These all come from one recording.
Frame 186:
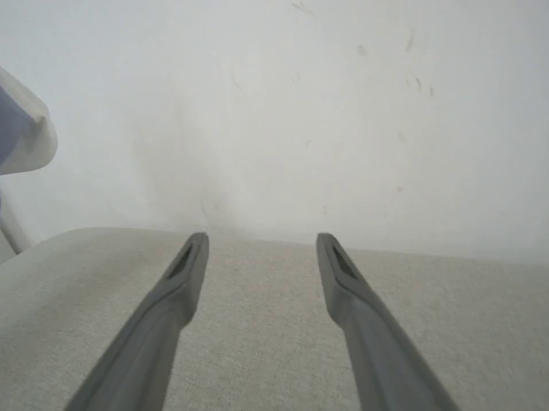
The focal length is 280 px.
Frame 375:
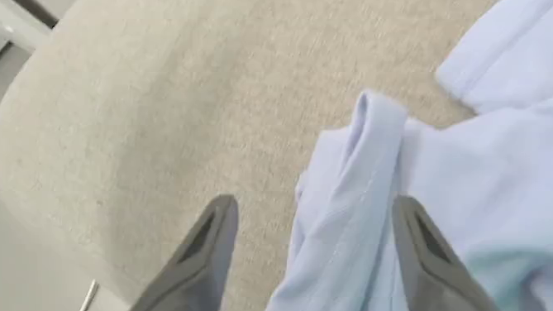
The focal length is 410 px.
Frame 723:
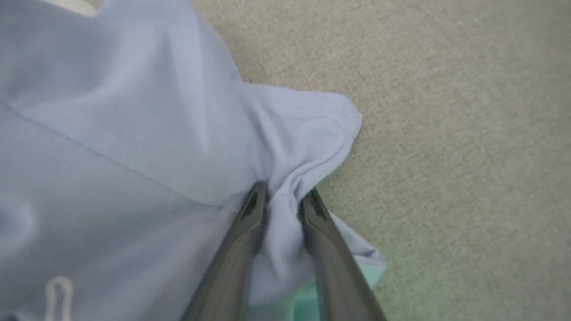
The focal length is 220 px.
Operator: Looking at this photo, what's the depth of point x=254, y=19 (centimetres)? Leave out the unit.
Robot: 15.8
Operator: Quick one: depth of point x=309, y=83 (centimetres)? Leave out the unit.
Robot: 13.3
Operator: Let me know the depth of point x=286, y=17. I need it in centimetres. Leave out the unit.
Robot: 15.4
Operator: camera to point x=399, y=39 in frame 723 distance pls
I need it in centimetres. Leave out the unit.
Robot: 13.0
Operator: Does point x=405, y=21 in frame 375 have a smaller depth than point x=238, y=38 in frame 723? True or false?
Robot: False.
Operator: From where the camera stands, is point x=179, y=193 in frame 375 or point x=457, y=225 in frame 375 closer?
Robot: point x=457, y=225 in frame 375
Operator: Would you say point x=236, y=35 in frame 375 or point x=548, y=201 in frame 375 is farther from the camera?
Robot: point x=236, y=35 in frame 375
